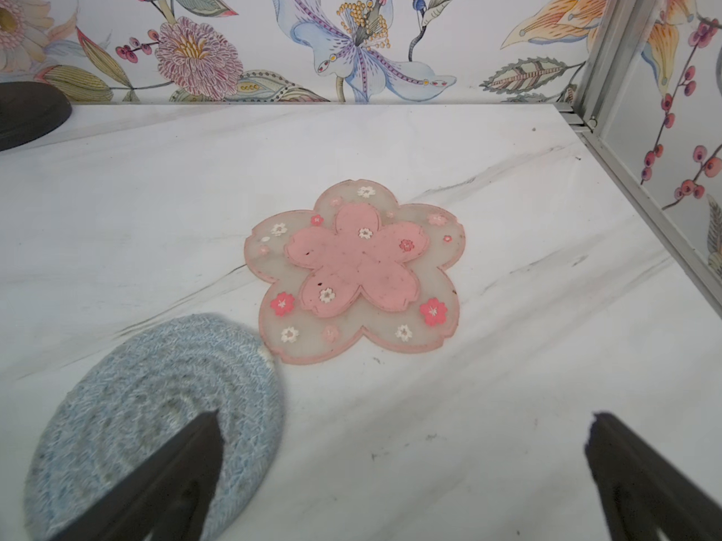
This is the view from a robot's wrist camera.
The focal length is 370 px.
Prompt: What forward distance along the gripper's pointing direction separates the fingertips from the grey-blue coaster seen at <142, 416>?
Response: 6.0 cm.

Prompt: Tell me if the grey-blue coaster seen at <142, 416> is further right than the fingers. Yes or no?
Response: No.

